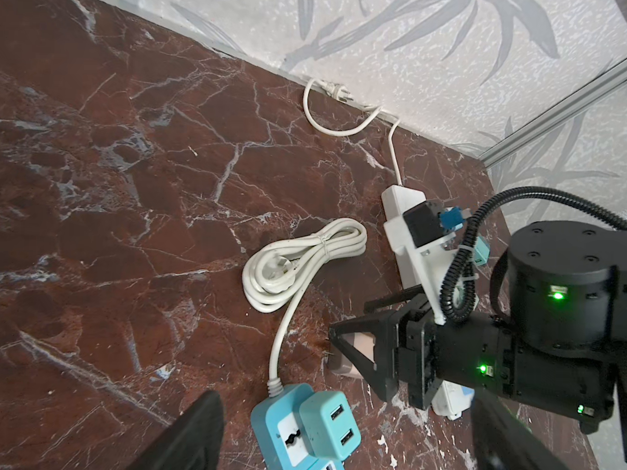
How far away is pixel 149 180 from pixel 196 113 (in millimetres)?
100

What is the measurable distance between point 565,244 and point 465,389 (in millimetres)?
287

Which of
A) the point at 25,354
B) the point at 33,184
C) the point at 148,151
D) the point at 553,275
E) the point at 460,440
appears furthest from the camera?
the point at 460,440

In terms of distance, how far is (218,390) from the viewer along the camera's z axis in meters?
0.275

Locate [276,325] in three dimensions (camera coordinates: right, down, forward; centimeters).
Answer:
(-3.5, 8.6, 32.2)

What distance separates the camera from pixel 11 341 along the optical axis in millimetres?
228

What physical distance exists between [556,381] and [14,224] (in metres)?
0.390

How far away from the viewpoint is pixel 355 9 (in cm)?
43.4

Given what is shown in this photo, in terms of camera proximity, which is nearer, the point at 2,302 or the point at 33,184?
the point at 2,302

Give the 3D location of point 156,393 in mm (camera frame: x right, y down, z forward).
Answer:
(-118, 113, 254)

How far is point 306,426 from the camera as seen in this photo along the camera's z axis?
0.826 feet

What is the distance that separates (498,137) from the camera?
2.456 feet

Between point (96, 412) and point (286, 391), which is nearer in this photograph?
point (96, 412)

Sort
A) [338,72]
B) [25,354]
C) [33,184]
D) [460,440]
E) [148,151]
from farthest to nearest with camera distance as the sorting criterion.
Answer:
[338,72] > [460,440] > [148,151] > [33,184] > [25,354]

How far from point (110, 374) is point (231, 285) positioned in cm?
10.8

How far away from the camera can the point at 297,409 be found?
0.885ft

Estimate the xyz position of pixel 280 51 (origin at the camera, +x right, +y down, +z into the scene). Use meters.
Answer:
(-0.047, -0.261, 0.477)

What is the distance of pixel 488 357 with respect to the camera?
214mm

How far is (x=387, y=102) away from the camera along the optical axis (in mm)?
597

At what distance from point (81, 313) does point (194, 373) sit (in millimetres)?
92

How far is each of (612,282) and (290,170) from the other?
33.7cm

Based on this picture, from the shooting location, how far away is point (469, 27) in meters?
0.478

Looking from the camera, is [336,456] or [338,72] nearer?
[336,456]
